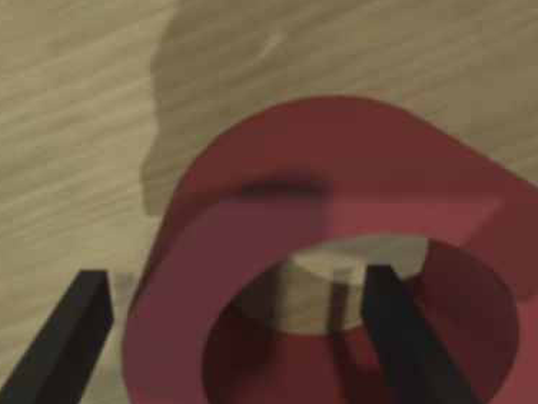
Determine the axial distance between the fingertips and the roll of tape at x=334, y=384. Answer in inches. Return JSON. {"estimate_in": 0.3}
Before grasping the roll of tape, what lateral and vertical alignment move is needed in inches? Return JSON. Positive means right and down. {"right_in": 1.2, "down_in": 1.8}
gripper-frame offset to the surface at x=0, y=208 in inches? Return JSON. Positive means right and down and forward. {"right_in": -3.0, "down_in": -0.5, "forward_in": 1.1}
